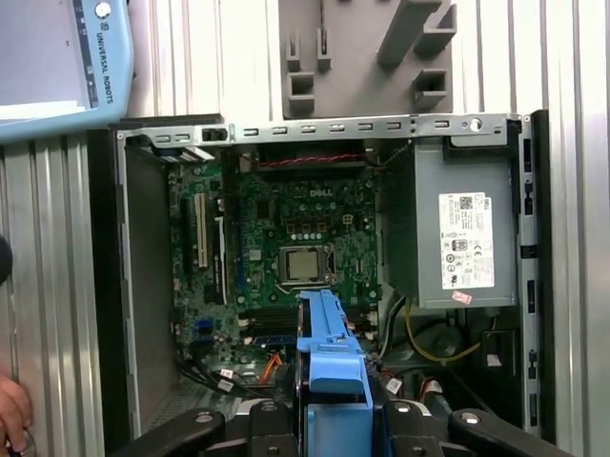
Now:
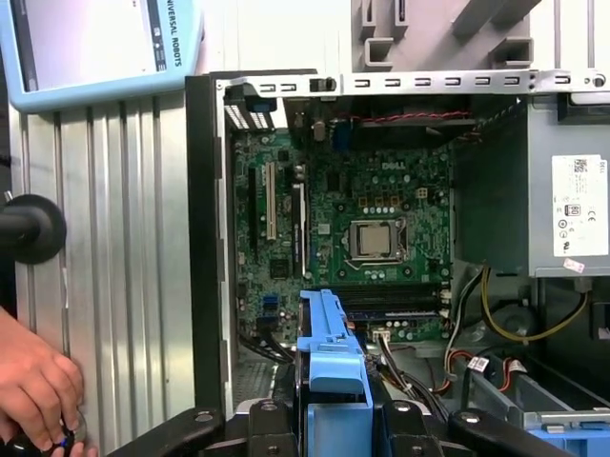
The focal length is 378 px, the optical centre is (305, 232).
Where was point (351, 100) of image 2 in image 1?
[245, 146]
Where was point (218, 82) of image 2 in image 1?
[119, 133]
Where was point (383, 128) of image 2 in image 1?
[279, 170]
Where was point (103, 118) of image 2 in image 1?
[45, 151]
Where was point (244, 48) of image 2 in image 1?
[177, 81]
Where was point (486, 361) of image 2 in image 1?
[400, 383]
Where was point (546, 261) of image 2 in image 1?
[435, 293]
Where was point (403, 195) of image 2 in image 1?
[331, 221]
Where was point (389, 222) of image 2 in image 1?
[317, 247]
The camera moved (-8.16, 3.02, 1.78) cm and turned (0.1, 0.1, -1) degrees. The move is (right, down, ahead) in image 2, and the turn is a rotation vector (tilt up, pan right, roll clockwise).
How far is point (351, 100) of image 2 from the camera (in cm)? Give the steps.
Same point in image 1: (245, 146)
Lens distortion: small
Corrected for the turn = (245, 146) rotated by (-0.1, -0.1, 1) degrees = (246, 146)
Disparity in x = 246 - 351 = -105 px
Pixels from centre = 246 - 305 = -59 px
Depth = (focal length * move right - pixels from centre * move ahead) / disparity = (378 * (-8.16) - (-59) * 1.78) / (-105) = (-3084.48 - (-105.02)) / (-105) = -2979.46 / (-105) = 28.4 cm
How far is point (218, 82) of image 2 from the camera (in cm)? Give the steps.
Same point in image 1: (119, 133)
Lens distortion: small
Corrected for the turn = (119, 133) rotated by (-0.1, -0.1, 1) degrees = (120, 130)
Disparity in x = 120 - 218 = -98 px
Pixels from centre = 120 - 305 = -185 px
Depth = (focal length * move right - pixels from centre * move ahead) / disparity = (378 * (-8.16) - (-185) * 1.78) / (-98) = (-3084.48 - (-329.3)) / (-98) = -2755.18 / (-98) = 28.1 cm
